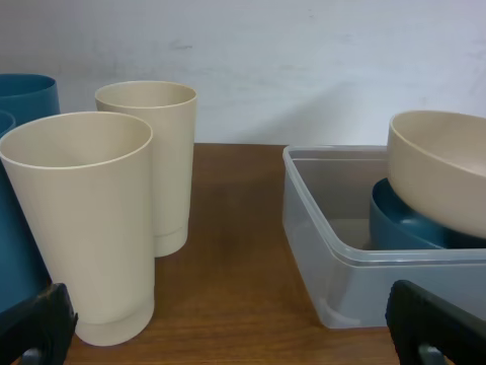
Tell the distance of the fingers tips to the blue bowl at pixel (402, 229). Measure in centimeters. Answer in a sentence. The separation between the fingertips and the blue bowl at pixel (402, 229) measures 25.2 centimeters.
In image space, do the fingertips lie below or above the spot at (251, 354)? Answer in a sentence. In the photo, the fingertips are above the spot at (251, 354).
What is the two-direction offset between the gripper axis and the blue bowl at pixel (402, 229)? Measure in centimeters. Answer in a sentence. The alignment correction needed for the blue bowl at pixel (402, 229) in gripper coordinates is 15.3 centimeters to the right and 9.5 centimeters down.
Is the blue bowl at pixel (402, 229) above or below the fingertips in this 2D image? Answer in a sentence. The blue bowl at pixel (402, 229) appears above the fingertips in the 2D image.
